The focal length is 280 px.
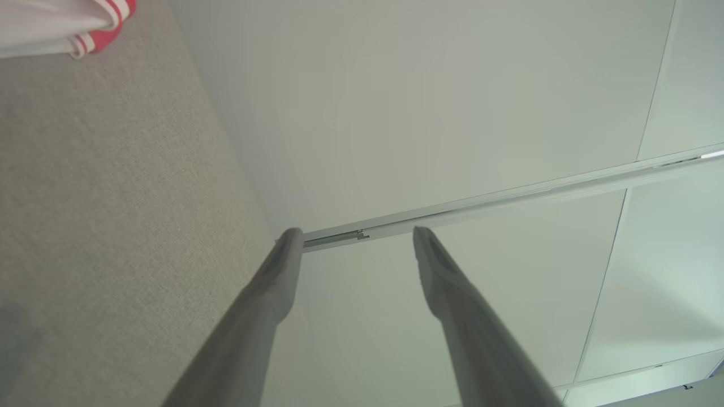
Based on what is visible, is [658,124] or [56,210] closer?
[56,210]

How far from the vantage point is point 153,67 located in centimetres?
23.8

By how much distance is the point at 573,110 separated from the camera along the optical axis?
641 millimetres

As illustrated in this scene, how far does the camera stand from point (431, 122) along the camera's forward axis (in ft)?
2.094

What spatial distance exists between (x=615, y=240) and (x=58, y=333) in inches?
44.84

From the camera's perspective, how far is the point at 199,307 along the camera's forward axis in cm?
22.5

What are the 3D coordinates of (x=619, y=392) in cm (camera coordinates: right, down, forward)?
(113.6, 78.4, 114.4)

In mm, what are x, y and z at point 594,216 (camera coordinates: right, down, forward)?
(667, 4, 772)

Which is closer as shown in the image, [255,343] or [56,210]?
[255,343]

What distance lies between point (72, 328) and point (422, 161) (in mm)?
654

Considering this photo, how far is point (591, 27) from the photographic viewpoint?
552mm

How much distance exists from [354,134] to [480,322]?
0.612 m

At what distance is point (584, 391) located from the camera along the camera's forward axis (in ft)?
3.788

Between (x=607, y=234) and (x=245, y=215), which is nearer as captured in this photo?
(x=245, y=215)

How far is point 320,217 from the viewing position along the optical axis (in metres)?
0.737

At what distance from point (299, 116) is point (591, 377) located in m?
1.554

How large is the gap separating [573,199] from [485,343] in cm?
88.0

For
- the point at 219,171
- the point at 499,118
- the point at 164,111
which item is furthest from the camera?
the point at 499,118

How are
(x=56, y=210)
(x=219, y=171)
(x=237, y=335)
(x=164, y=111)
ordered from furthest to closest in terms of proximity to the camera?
(x=219, y=171) > (x=164, y=111) > (x=56, y=210) > (x=237, y=335)

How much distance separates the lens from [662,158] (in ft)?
2.251

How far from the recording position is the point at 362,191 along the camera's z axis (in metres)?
0.711

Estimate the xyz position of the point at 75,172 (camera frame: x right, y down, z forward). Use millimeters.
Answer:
(-161, -24, 148)

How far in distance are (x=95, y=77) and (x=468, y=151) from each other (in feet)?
2.202
